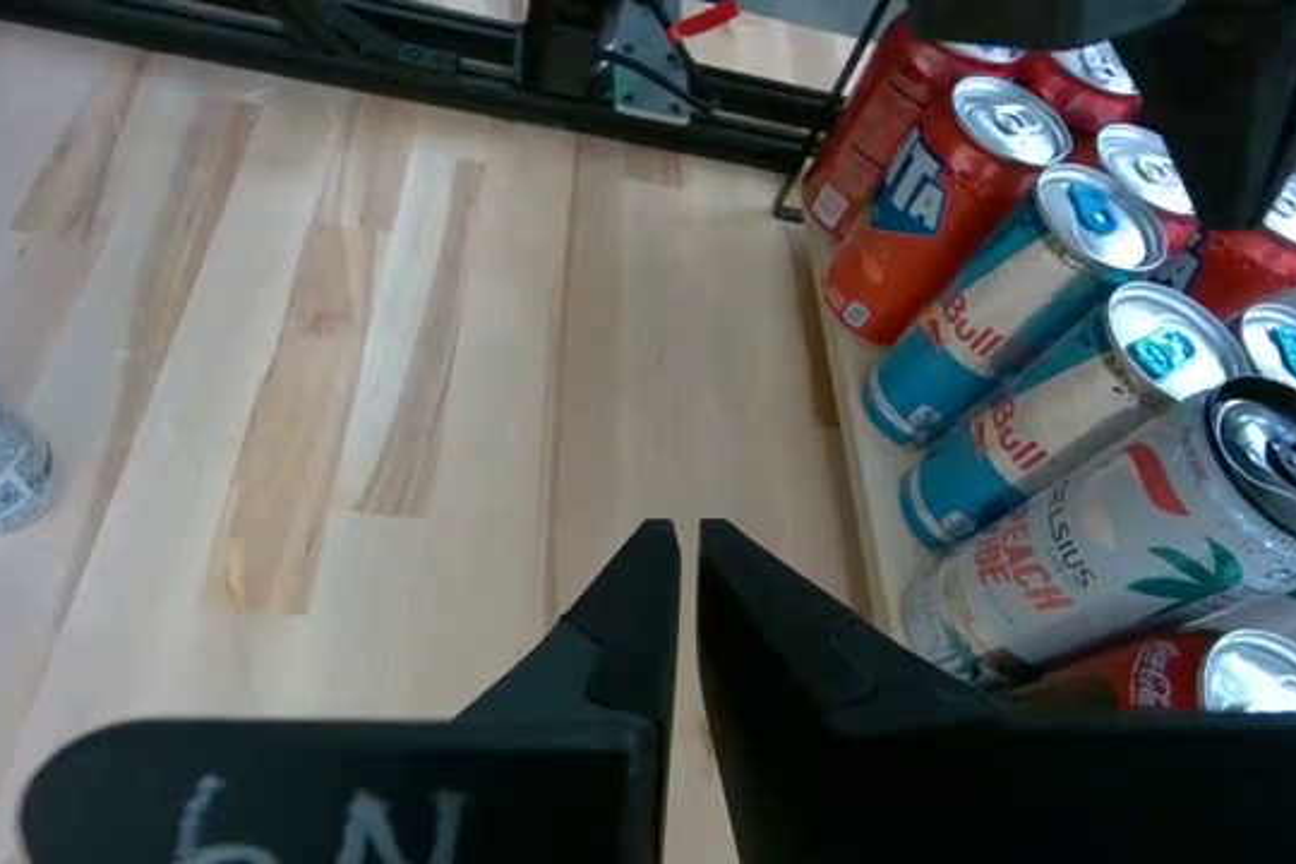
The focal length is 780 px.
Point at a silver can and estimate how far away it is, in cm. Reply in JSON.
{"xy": [1230, 505], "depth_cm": 19.7}
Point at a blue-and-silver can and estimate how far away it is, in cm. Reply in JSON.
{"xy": [1148, 351], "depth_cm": 24.7}
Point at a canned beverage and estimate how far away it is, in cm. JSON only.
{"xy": [1078, 241], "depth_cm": 27.2}
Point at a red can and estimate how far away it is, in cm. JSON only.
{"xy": [990, 135], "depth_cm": 31.1}
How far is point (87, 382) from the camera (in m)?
0.348
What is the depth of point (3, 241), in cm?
37.4
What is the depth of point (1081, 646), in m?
0.254
